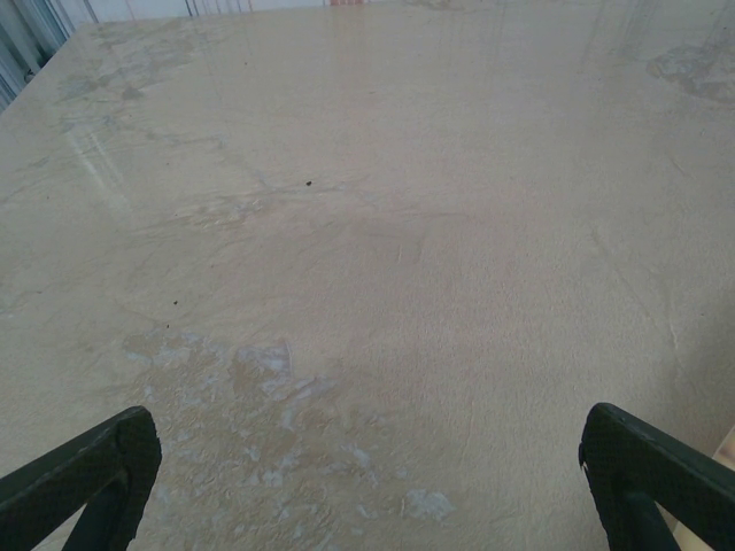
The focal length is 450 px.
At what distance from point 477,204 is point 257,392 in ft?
0.45

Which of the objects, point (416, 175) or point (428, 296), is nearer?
point (428, 296)

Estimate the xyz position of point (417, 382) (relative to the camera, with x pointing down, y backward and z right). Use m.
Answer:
(0.042, -0.169, 0.021)

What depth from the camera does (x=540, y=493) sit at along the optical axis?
14.3 centimetres

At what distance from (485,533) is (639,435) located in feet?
0.27

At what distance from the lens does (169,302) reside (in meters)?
0.20

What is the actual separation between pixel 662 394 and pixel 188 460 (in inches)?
6.73

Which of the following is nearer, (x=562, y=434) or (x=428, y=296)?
(x=562, y=434)

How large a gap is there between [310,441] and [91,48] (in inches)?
15.25

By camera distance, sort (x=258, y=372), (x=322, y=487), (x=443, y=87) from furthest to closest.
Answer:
(x=443, y=87), (x=258, y=372), (x=322, y=487)

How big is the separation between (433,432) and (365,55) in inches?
11.02

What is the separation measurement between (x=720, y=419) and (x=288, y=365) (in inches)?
6.13

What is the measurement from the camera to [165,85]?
0.32 metres

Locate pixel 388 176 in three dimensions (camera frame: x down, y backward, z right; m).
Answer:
(-0.053, -0.245, 0.014)

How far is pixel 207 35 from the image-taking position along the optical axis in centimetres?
37.2

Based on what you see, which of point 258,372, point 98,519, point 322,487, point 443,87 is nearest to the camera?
point 98,519

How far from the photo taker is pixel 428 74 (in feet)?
1.01

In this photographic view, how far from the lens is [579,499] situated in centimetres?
14.1

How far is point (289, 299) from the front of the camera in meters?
0.20

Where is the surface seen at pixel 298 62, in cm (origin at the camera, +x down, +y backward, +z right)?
(-15.7, -33.2, -4.8)

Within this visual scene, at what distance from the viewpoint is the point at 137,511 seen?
89 millimetres

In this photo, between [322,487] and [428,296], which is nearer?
[322,487]

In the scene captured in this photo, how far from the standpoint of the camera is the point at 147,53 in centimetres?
35.9
